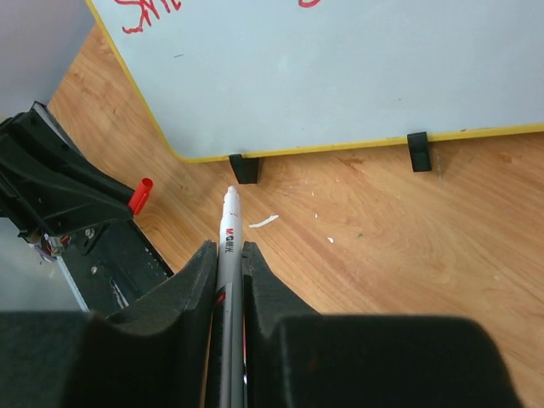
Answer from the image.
- Find the difference in distance from the camera, the point at 360,207 versus the point at 508,90. Answer in cm. Answer in JSON.
- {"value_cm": 8.0}
- How far is the point at 138,280 from where the picture was taken (cm)? Answer in JSON.
- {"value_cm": 42.4}
- distance camera the point at 213,206
Answer in cm. Answer in JSON.
- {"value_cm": 39.5}
- Not the pixel distance, the real one: how far is the point at 508,90 from the point at 213,206 (cm)? Answer in JSON.
- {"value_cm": 27.4}
- From the camera, how far is the point at 100,43 (cm)? Answer in JSON.
- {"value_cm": 62.0}
- is the point at 93,301 further away than 20 cm from cam
Answer in JSON.
- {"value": true}
